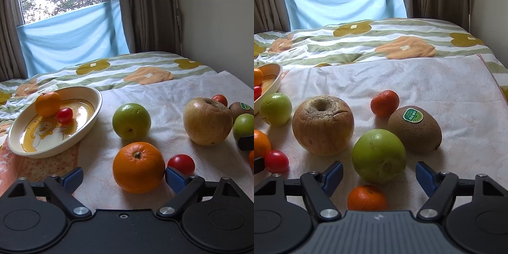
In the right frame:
Query: What distance separates the green apple at x=379, y=155 from the camera?
Result: 147 millimeters
Query: camera to the flowered quilt at x=353, y=41 distance pls
Result: 850 millimeters
Query: What's the depth to the kiwi at x=416, y=130?
Result: 175 millimeters
Query: Can you tell if the small mandarin at x=367, y=197 is more than 200 millimeters away from the camera? Return a boolean.
Result: false
Query: Farther one, the reddish mandarin at x=385, y=103 or the surface at x=337, y=4?
Result: the surface at x=337, y=4
Query: How far does the surface at x=459, y=85 lie from the point of view of this shot?
Result: 259 millimeters
